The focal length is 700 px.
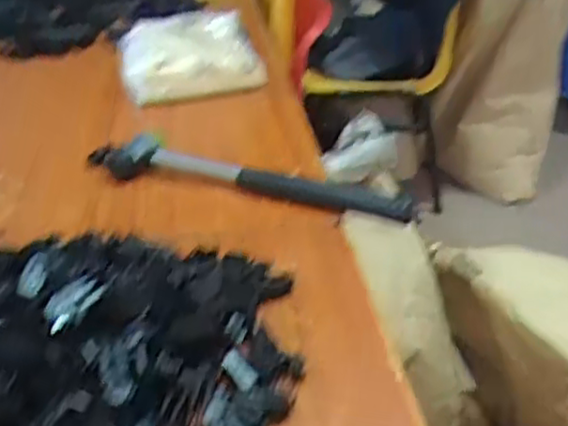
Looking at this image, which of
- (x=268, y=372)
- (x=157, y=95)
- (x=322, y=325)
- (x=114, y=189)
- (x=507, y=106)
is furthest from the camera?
(x=507, y=106)

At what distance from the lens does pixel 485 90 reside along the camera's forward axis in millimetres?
1684

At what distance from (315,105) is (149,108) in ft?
3.07

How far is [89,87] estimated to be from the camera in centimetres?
70.1

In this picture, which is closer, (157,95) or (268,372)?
(268,372)

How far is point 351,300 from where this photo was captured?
1.356 feet

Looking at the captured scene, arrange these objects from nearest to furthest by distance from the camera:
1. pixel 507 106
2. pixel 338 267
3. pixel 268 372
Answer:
pixel 268 372 → pixel 338 267 → pixel 507 106

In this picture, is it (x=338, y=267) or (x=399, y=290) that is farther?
(x=399, y=290)

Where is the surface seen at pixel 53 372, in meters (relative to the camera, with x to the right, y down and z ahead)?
(-0.105, 0.073, 0.319)

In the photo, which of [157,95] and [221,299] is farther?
[157,95]

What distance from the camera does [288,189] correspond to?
0.51 meters

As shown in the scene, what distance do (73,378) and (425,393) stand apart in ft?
2.00

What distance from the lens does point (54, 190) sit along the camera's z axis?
0.54 m

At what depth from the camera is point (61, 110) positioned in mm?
659

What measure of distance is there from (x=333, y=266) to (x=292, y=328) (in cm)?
6.4

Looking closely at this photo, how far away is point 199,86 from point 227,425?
1.448 feet

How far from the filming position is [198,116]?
2.130ft

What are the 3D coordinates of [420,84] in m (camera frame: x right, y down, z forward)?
(0.302, -0.284, 1.546)

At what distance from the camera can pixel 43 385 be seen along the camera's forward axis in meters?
0.31

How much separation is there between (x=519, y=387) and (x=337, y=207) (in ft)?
1.52

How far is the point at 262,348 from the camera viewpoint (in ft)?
1.21

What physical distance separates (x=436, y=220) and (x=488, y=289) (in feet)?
2.54

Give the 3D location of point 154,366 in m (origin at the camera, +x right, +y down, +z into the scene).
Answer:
(-0.062, 0.073, 0.335)
